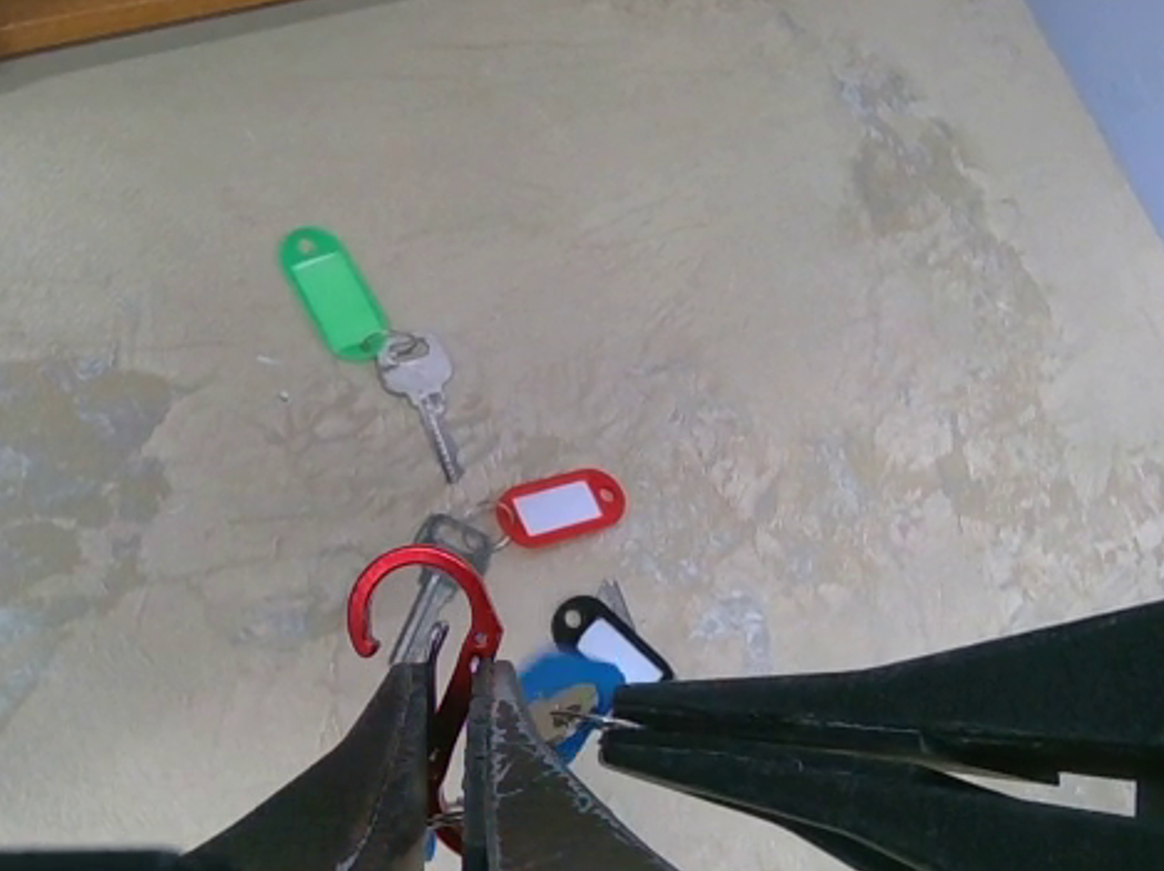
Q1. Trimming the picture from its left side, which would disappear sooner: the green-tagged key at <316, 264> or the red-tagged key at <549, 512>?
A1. the green-tagged key

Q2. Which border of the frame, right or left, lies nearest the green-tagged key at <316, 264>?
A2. left

